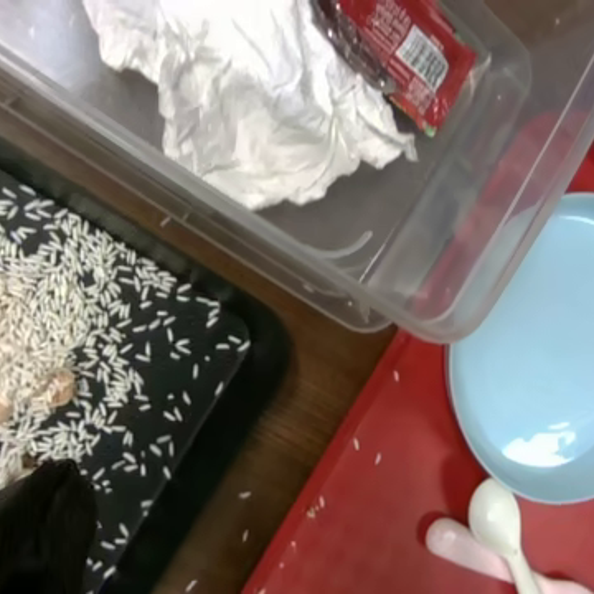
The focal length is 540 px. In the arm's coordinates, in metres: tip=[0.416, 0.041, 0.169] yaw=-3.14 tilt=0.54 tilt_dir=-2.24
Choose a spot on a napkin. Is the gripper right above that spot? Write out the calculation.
Napkin: pixel (241, 99)
Going straight down, the gripper lands at: (221, 351)
Gap right in the image ≈ 0.006 m
Gap up in the image ≈ 0.117 m
Image right, in the arm's axes = (cos(yaw), sin(yaw)) = (cos(-3.14), sin(-3.14)) = (-1.000, -0.002)
Image up, in the arm's axes = (-sin(yaw), cos(yaw)) = (0.002, -1.000)
Move = gap right × image right + gap up × image up = 0.006 × (-1.000, -0.002) + 0.117 × (0.002, -1.000) = (-0.006, -0.117) m
Goal = tip + move = (0.416, 0.041) + (-0.006, -0.117) = (0.410, -0.076) m
Distance to move = √((-0.006)² + (-0.117)²) = 0.117 m
Lined up (within 0.02 m)? 0.117 ≥ 0.02, so no
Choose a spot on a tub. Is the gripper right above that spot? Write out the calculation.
Tub: pixel (484, 248)
Going straight down, the gripper lands at: (221, 351)
Gap right in the image ≈ 0.088 m
Gap up in the image ≈ 0.049 m
Image right, in the arm's axes = (cos(yaw), sin(yaw)) = (cos(-3.14), sin(-3.14)) = (-1.000, -0.002)
Image up, in the arm's axes = (-sin(yaw), cos(yaw)) = (0.002, -1.000)
Move = gap right × image right + gap up × image up = 0.088 × (-1.000, -0.002) + 0.049 × (0.002, -1.000) = (-0.088, -0.049) m
Goal = tip + move = (0.416, 0.041) + (-0.088, -0.049) = (0.328, -0.008) m
Distance to move = √((-0.088)² + (-0.049)²) = 0.101 m
Lined up (within 0.02 m)? 0.101 ≥ 0.02, so no
